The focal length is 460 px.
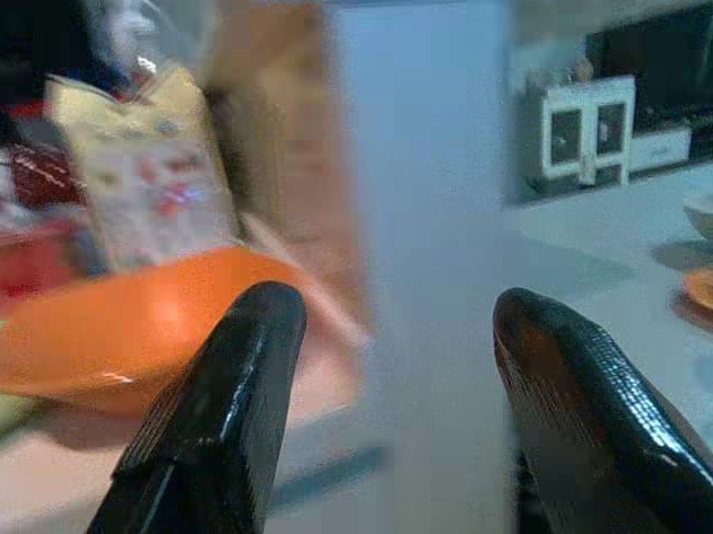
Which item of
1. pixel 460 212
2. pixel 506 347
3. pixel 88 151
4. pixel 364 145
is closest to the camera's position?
pixel 506 347

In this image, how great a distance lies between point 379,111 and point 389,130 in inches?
0.44

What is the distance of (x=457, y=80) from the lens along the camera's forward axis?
0.807 ft

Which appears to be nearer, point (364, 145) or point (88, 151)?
point (364, 145)

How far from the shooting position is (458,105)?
0.25m

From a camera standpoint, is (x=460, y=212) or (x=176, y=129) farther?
(x=176, y=129)

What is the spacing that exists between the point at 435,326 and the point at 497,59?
15.9 centimetres

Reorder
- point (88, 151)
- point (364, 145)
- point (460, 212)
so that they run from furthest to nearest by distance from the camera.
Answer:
point (88, 151) → point (460, 212) → point (364, 145)

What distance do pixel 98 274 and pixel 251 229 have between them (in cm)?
18.2

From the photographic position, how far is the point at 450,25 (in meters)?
0.24

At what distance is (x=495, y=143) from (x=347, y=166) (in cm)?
9.2

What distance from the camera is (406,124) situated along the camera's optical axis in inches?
9.49

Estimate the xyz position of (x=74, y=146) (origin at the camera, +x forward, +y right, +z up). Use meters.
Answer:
(0.466, -0.286, 0.123)

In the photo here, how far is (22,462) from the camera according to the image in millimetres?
252

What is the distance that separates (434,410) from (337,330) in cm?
8.7

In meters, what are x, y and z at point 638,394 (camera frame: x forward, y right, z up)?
(0.061, 0.038, -0.017)

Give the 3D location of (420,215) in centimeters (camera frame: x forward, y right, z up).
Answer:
(25.9, 3.6, 2.9)

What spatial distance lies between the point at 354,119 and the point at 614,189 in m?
0.97

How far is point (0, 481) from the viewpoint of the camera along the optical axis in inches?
9.52

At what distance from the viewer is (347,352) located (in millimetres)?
278

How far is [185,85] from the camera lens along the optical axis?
512 millimetres

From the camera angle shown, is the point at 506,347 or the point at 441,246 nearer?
the point at 506,347

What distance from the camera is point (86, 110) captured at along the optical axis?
480 mm
